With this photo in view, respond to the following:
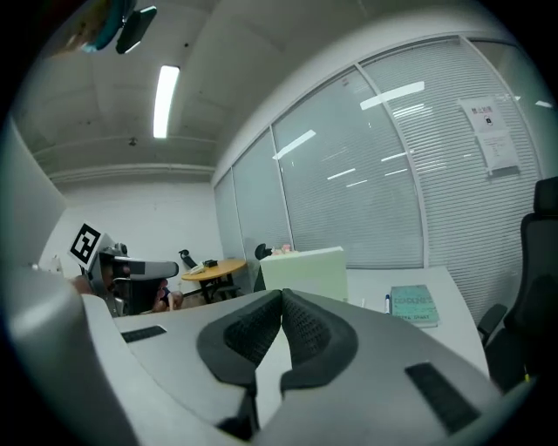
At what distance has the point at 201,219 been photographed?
114.48 inches

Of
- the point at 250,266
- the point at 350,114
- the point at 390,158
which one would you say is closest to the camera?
the point at 390,158

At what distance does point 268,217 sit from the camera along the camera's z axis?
1.639 meters

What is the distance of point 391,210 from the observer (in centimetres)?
74.5

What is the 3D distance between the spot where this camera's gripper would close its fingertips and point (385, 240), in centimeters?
101.7

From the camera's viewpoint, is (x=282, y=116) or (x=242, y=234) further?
(x=242, y=234)

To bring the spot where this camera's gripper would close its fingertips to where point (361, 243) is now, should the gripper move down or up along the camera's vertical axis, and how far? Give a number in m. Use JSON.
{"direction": "down", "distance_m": 0.089}

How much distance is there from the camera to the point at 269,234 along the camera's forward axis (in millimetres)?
1653

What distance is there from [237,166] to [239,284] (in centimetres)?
229.5

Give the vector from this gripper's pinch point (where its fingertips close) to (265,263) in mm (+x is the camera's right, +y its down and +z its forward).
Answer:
(-38, 65, 284)

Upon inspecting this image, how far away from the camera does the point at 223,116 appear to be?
7.461ft

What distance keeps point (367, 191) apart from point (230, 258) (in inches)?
106.84

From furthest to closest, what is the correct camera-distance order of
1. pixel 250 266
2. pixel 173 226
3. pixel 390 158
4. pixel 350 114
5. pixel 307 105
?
pixel 173 226 → pixel 250 266 → pixel 307 105 → pixel 350 114 → pixel 390 158

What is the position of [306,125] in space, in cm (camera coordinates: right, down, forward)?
(25.7, -97.5, 110.9)

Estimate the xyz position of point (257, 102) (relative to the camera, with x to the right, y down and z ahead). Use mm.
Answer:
(-343, -1860, 1562)

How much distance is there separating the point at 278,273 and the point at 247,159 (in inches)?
76.49

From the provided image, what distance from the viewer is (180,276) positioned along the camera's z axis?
8.004 feet

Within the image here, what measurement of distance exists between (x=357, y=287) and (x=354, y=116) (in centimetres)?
125.2

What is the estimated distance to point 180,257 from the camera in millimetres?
2509

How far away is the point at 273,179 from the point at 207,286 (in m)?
2.730

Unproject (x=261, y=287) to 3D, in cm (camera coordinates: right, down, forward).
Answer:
(-18.6, 63.6, 127.0)

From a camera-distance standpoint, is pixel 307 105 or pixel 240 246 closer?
pixel 307 105

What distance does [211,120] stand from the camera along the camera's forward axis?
7.515 feet

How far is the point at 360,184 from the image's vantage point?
2.864 ft

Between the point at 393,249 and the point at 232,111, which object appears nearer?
the point at 393,249

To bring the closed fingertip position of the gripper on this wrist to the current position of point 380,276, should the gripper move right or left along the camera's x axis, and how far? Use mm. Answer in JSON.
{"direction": "right", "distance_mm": 668}

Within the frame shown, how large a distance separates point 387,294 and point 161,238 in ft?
11.871
